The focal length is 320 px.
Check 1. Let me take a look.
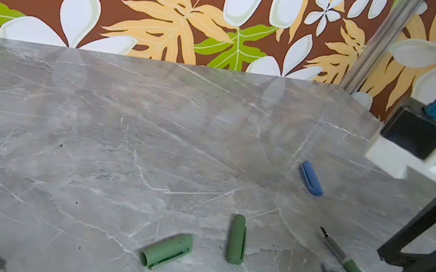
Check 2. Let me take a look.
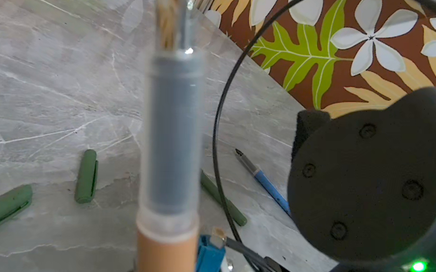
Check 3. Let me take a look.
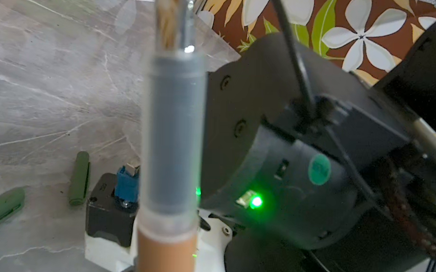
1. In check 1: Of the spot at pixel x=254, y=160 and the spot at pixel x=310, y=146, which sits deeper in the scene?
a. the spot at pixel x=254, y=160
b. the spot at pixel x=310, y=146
b.
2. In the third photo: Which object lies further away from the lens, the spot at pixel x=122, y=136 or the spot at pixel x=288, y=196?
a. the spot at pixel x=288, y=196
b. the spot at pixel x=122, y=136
b.
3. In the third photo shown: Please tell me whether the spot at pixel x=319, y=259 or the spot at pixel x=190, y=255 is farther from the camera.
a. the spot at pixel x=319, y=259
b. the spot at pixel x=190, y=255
a.
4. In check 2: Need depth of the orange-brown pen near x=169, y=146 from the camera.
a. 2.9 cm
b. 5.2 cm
b.
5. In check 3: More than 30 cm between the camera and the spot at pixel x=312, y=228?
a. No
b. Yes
a.
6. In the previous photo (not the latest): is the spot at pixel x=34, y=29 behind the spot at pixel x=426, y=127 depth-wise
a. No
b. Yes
b.
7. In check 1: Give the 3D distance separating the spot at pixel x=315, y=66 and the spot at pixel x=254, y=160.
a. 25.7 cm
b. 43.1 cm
b.
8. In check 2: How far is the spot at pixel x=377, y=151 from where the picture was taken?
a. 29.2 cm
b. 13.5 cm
b.
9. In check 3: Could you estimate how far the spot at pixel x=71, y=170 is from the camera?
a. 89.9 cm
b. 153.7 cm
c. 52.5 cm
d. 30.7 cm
d.
